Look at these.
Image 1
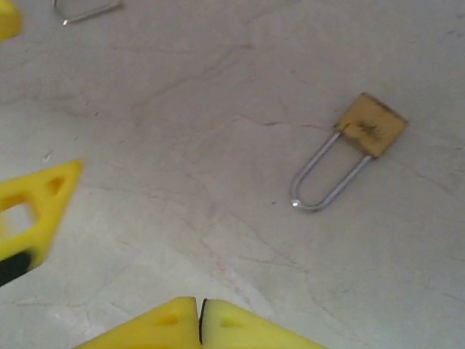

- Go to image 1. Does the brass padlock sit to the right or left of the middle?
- right
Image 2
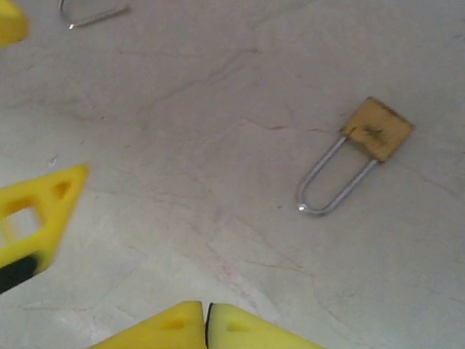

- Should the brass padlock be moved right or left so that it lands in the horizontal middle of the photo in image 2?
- left
